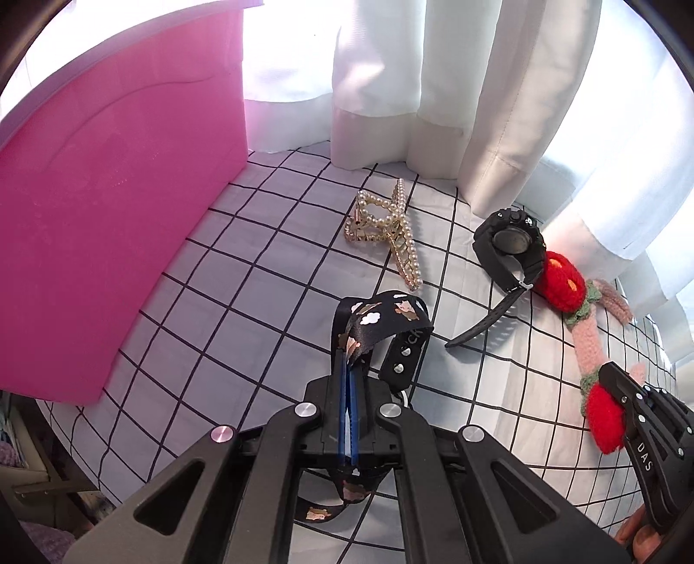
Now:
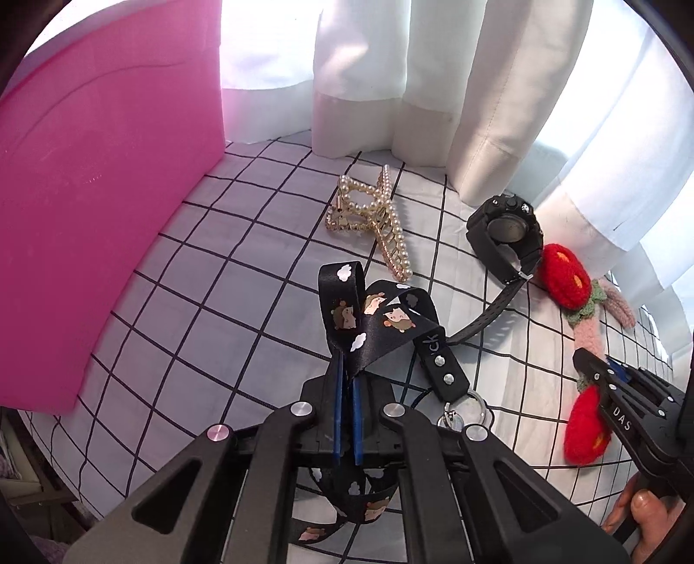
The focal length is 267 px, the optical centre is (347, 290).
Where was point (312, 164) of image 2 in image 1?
[331, 176]
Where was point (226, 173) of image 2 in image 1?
[249, 182]
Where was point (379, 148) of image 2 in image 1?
[394, 160]
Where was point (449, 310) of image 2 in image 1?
[455, 317]
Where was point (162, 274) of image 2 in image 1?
[190, 277]
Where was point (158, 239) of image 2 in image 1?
[185, 243]
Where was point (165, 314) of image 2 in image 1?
[194, 314]
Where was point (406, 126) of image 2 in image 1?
[420, 141]
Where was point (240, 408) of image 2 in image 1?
[263, 401]
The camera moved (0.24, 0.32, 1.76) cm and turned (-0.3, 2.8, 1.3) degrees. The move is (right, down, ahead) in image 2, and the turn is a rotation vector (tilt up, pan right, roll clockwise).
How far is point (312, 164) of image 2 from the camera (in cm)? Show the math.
Match in image 1: (331, 176)
Lens distortion: too large to triangulate
Estimated depth ≈ 23.1 cm
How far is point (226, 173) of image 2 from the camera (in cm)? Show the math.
Match in image 1: (249, 182)
Lens distortion: too large to triangulate
Estimated depth ≈ 21.7 cm
